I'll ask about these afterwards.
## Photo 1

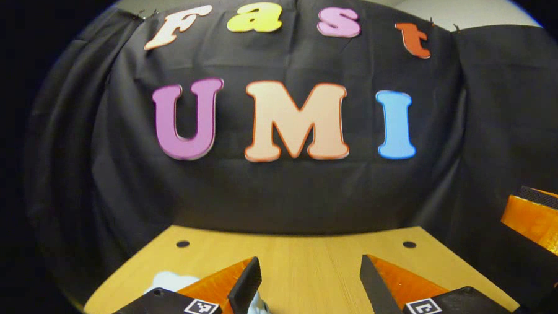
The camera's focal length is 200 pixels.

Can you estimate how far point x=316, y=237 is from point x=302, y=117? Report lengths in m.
Approximately 0.477 metres
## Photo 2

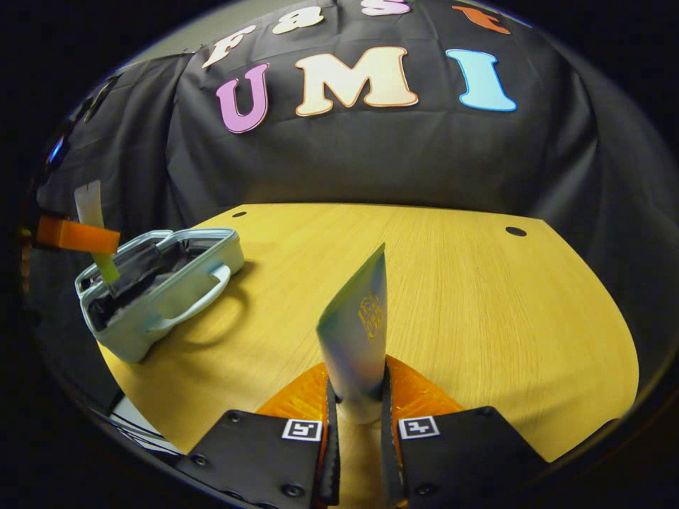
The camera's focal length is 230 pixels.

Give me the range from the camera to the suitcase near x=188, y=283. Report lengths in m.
Approximately 0.275 metres
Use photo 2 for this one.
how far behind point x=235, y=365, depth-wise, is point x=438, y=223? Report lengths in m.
Approximately 0.298 metres
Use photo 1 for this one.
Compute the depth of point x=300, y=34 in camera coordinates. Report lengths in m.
Approximately 0.595 metres
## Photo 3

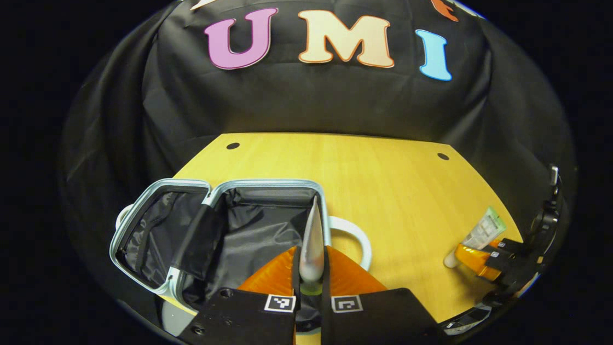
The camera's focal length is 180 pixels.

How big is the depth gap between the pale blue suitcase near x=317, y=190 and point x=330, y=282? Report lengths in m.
Approximately 0.240 metres
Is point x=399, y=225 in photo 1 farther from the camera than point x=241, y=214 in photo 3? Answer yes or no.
Yes
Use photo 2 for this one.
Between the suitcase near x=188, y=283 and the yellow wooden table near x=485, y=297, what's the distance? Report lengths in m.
Approximately 0.429 metres
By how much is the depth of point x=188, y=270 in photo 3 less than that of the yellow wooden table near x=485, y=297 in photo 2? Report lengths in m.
0.083 metres
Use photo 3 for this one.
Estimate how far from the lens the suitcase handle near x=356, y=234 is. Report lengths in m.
Approximately 0.266 metres
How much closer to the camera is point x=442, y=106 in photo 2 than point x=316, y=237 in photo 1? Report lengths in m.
0.187 metres
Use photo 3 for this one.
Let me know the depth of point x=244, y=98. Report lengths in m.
Approximately 0.601 metres
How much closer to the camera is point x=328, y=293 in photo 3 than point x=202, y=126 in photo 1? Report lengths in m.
0.565 metres
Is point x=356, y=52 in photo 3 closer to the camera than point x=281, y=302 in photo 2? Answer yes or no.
No
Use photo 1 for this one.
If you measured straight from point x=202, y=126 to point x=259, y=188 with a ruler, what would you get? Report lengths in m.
Approximately 0.313 metres
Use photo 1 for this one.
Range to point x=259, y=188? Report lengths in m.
Approximately 0.670 metres
